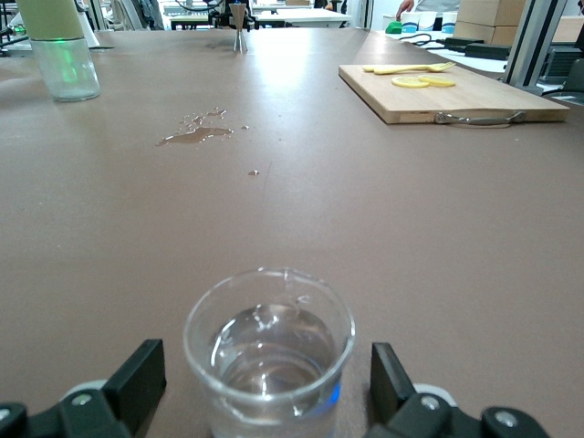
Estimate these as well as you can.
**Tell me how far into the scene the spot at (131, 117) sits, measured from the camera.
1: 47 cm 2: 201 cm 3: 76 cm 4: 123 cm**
1

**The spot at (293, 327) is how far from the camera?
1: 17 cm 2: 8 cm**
1

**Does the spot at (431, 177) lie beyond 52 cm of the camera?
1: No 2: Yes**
1

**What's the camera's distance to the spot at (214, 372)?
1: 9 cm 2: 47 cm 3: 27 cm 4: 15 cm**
4

